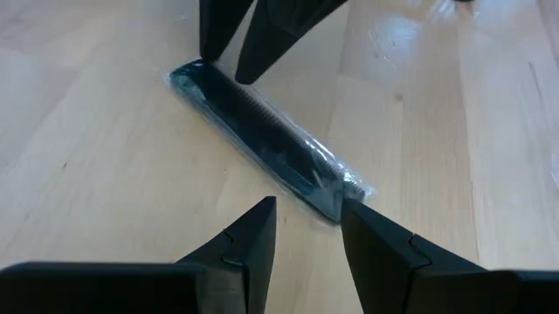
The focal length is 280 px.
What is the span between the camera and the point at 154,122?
14.7 cm

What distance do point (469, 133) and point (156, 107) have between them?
19.7cm

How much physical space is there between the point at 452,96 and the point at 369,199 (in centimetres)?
11.1

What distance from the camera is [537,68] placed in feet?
0.782

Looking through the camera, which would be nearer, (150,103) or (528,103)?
(150,103)

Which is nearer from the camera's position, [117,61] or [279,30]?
[279,30]

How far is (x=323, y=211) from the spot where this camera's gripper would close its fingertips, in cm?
3.6

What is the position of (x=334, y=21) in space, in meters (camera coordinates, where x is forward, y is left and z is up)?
(0.211, -0.040, 0.104)

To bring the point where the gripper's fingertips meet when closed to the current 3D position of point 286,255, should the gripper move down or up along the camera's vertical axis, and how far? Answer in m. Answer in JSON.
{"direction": "down", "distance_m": 0.025}

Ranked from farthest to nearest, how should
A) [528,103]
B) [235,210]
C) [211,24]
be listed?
[528,103] → [211,24] → [235,210]

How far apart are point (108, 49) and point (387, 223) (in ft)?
0.569

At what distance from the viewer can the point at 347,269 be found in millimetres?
134

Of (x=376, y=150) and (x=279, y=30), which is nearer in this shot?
(x=279, y=30)

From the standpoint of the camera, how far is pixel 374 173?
16.0cm

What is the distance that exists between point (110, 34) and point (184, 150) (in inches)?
3.54

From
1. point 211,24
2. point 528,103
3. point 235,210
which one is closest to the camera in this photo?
point 235,210

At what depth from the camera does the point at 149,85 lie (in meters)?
0.156

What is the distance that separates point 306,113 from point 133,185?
0.100m

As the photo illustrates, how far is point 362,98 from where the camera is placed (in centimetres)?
18.3

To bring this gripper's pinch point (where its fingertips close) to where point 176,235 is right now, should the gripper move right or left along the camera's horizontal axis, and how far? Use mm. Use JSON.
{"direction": "left", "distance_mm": 57}

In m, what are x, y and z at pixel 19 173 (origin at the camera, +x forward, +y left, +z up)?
(0.124, 0.116, -0.006)

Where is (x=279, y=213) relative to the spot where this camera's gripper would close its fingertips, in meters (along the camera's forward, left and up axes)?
(0.030, 0.012, -0.007)

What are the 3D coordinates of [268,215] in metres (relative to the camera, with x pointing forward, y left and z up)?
(0.086, 0.004, -0.017)

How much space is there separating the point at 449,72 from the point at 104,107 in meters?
0.232

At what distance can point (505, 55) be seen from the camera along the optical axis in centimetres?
23.7

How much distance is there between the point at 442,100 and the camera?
0.197 metres

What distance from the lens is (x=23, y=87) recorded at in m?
0.141
